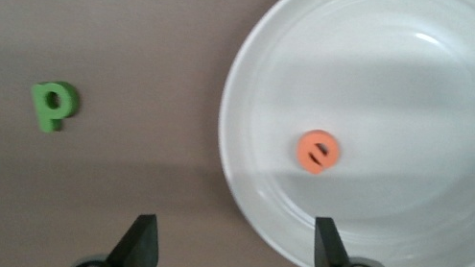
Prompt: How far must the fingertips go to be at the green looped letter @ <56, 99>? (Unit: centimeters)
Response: around 15.9 cm

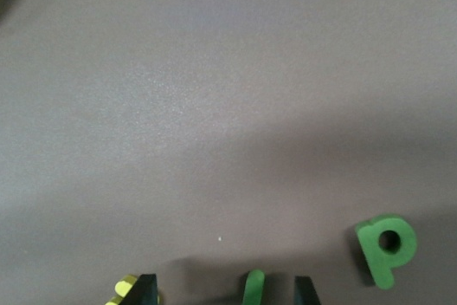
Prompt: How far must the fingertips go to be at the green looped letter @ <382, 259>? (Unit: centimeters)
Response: around 7.5 cm

